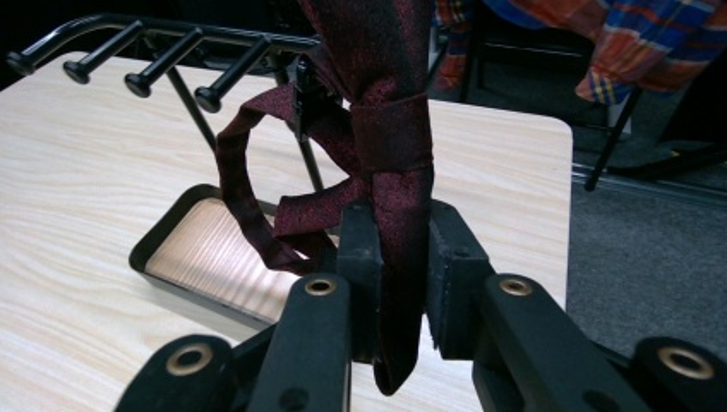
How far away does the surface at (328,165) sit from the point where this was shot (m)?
0.397 metres
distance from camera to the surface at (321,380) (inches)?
1.9 inches
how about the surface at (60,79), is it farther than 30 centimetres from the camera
yes
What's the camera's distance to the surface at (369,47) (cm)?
7.0 centimetres
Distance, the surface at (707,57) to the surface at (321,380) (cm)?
109.1 centimetres
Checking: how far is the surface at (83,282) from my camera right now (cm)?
33.3 centimetres
